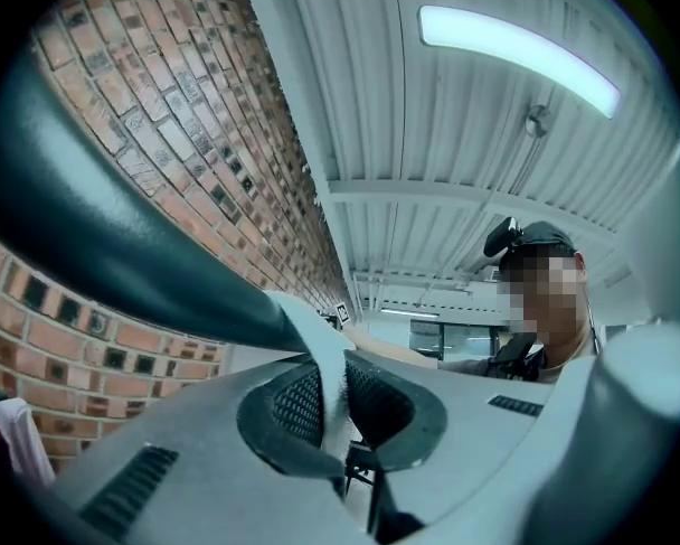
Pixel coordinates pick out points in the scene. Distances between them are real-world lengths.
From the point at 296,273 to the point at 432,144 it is 1309 millimetres.
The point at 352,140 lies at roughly 1089 millimetres from the camera.
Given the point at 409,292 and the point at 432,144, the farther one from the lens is the point at 409,292.
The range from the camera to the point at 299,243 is 921 millimetres.
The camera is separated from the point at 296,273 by 933 millimetres.
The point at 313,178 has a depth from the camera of 977 millimetres.
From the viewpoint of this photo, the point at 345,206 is 1697 millimetres away.
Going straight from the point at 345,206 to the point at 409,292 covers 2369 millimetres.
